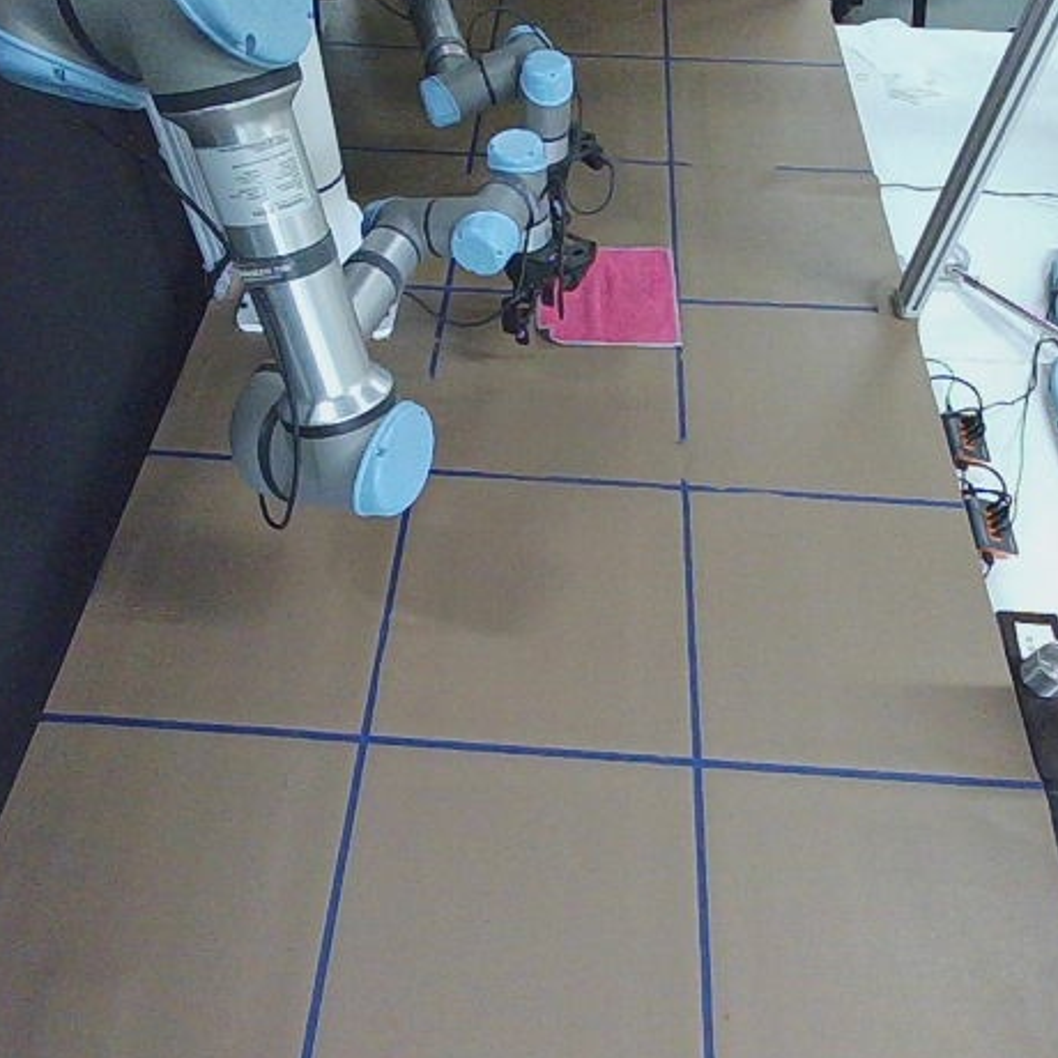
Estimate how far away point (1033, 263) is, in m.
1.679
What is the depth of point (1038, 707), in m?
1.077
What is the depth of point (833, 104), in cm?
181.8
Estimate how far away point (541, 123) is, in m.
1.304
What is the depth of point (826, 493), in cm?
122.9
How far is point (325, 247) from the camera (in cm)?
72.5
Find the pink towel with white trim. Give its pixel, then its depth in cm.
(629, 295), 146.4 cm
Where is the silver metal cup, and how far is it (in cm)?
(1052, 668), 108.2 cm
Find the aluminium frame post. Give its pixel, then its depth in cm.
(1049, 1), 102.4 cm
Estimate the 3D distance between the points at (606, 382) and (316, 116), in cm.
57.0
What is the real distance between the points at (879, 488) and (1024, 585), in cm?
27.0
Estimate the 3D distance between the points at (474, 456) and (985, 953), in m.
0.863
